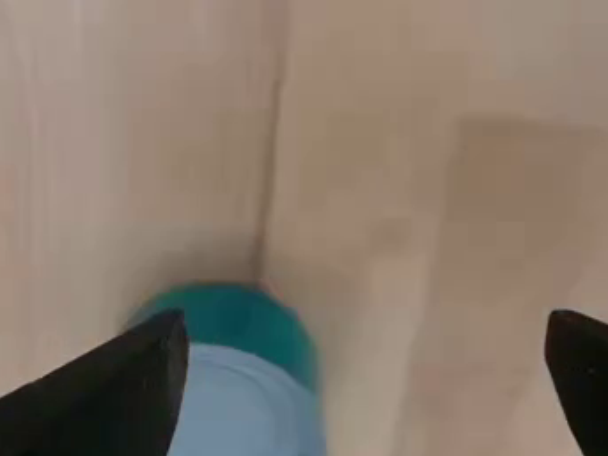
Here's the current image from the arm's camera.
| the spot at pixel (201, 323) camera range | 146mm |
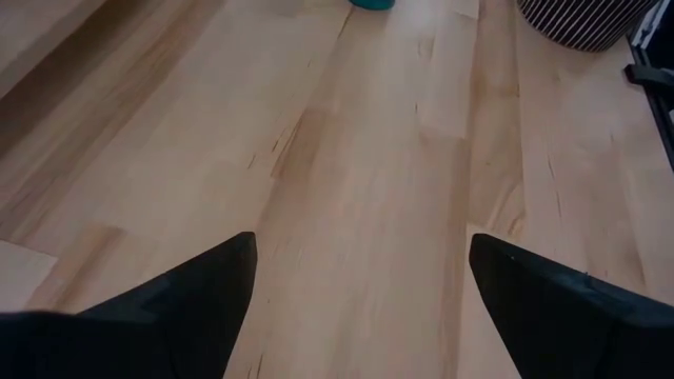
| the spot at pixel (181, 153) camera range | 236mm |
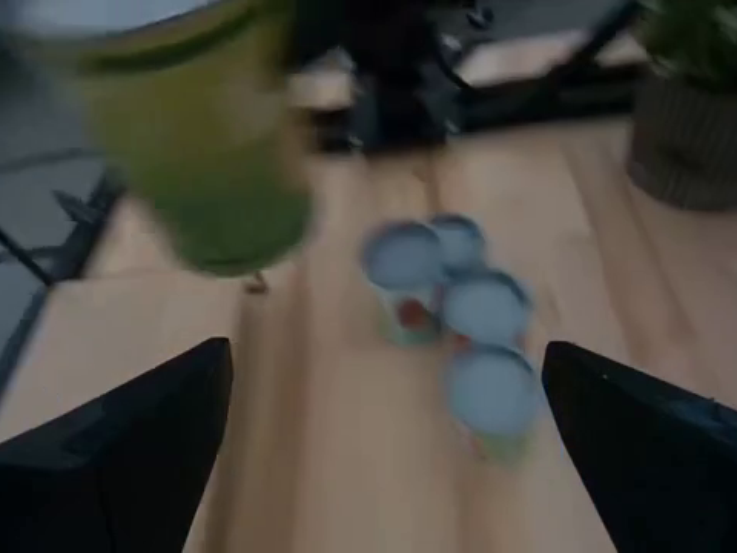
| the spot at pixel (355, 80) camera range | 568mm |
